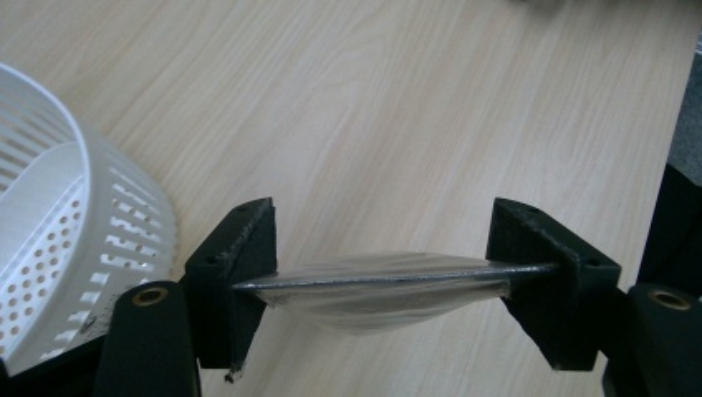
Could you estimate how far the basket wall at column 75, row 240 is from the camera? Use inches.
approximately 5.1 in
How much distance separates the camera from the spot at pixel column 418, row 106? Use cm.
approximately 26.9 cm
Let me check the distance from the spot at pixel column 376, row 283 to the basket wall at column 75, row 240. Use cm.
approximately 12.1 cm
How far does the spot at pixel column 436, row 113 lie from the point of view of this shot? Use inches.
approximately 10.5 in
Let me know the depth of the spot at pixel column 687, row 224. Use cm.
approximately 33.1 cm
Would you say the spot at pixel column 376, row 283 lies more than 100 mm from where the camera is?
nope
